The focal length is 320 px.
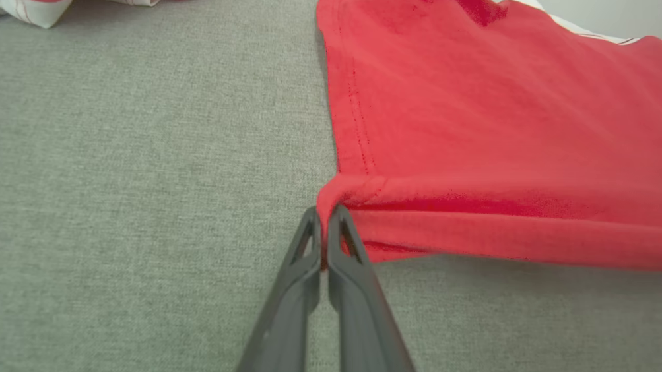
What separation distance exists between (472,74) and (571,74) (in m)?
0.101

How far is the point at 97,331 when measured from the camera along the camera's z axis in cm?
10.6

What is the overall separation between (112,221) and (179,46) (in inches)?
4.54

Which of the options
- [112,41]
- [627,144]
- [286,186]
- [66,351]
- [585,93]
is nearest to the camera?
[66,351]

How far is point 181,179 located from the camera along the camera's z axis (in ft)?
0.456

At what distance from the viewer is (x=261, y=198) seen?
142 mm

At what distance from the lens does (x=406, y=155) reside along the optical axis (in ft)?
0.553

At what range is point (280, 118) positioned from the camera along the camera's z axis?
0.553 ft

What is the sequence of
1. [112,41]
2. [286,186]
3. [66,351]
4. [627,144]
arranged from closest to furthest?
[66,351] → [286,186] → [112,41] → [627,144]

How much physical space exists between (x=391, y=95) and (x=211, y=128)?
0.335 ft

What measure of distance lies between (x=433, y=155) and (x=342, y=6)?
0.142 meters

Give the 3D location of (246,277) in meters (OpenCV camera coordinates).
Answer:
(-0.034, 0.036, 0.126)

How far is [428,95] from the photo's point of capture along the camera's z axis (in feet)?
0.648

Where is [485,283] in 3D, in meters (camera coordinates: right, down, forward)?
(0.068, 0.043, 0.144)

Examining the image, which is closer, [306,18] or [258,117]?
[258,117]

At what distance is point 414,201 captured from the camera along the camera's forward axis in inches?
5.35

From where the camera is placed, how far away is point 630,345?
14.5 centimetres

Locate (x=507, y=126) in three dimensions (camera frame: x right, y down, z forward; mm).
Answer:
(105, -36, 196)

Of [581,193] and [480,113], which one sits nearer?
[581,193]

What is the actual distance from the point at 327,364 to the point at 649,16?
86.8 centimetres

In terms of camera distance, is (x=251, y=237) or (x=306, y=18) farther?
(x=306, y=18)

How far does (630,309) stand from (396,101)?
15.6 cm

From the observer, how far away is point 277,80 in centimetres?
18.4
